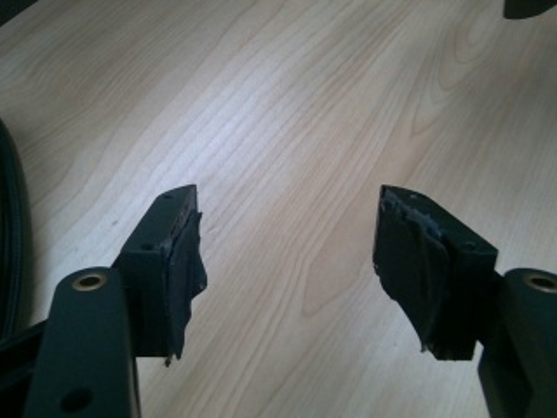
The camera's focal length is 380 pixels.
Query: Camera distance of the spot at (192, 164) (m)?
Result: Approximately 0.187 m
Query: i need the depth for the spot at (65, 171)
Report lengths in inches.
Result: Approximately 6.6 in
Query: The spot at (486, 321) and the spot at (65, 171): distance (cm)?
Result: Approximately 17.2 cm
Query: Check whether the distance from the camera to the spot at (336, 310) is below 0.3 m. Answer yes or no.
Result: Yes
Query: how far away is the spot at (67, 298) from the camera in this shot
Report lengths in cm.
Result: Approximately 6.3 cm
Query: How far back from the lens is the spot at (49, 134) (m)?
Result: Approximately 0.173 m
